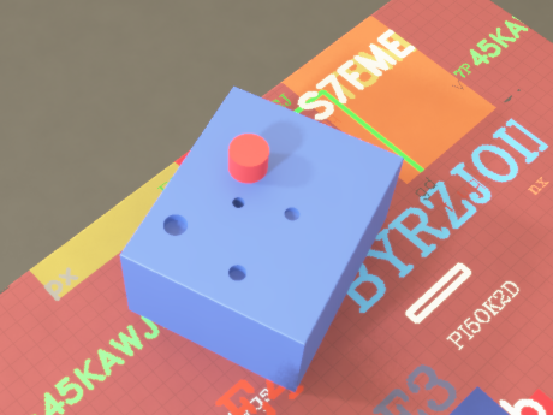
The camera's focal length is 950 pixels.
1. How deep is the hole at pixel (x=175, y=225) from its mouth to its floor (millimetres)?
6
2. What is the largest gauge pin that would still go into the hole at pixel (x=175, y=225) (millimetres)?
13
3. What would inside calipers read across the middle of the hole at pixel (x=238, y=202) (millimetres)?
7
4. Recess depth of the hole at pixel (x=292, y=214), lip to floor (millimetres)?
3
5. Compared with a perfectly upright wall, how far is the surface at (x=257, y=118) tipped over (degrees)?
90
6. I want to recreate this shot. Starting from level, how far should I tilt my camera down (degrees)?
58
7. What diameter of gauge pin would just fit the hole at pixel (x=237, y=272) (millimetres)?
9
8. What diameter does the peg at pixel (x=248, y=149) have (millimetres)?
21
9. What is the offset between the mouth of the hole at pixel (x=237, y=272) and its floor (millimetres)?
6
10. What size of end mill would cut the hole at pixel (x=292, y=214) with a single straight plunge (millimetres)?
8
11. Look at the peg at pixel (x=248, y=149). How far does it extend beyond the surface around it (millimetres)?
16
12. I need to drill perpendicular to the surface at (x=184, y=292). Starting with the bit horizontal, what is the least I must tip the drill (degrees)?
1
